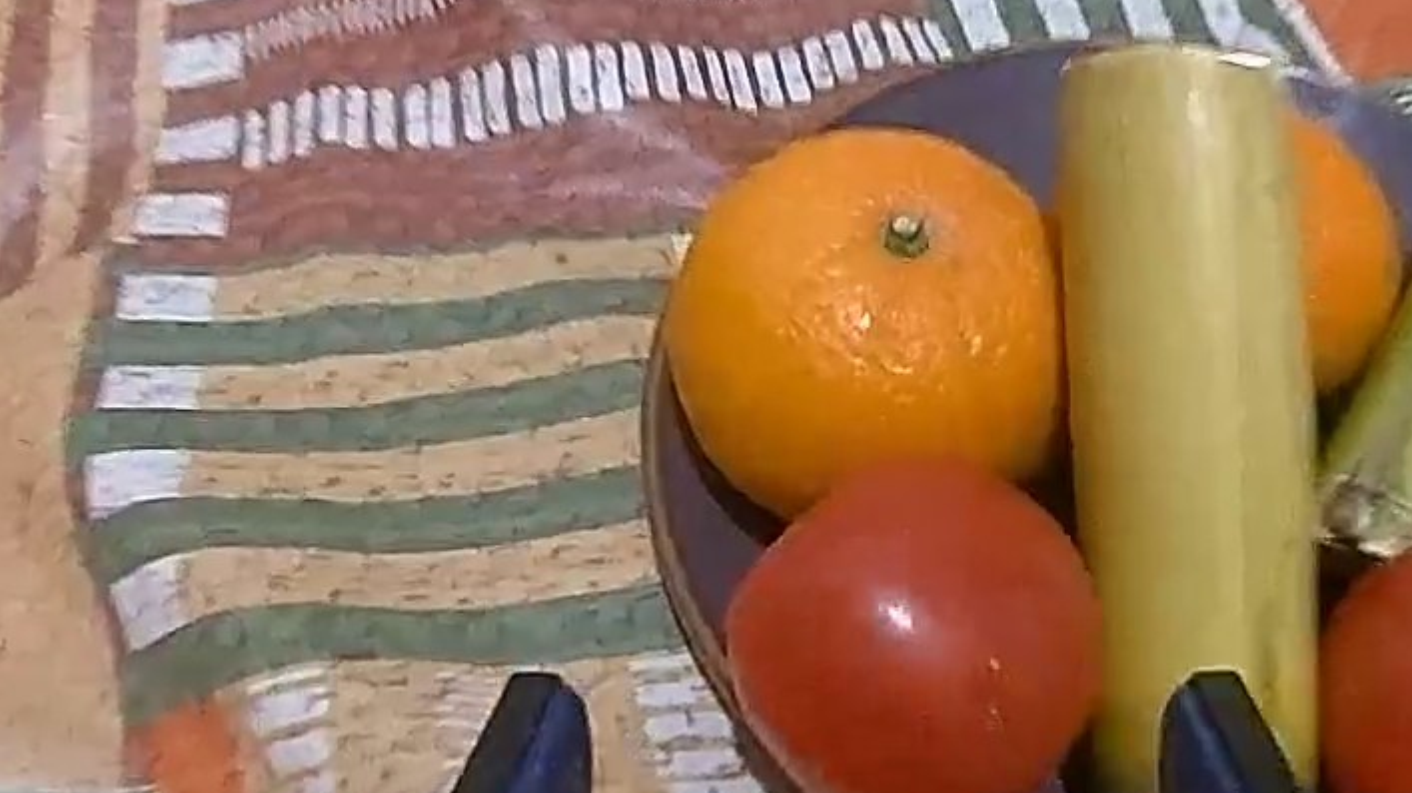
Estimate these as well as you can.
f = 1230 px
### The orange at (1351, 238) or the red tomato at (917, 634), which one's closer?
Looks like the red tomato.

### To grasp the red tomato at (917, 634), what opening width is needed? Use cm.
roughly 4.5 cm

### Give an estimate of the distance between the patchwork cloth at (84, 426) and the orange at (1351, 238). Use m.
0.228 m or so.

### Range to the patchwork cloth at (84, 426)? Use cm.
The depth is 19.1 cm.

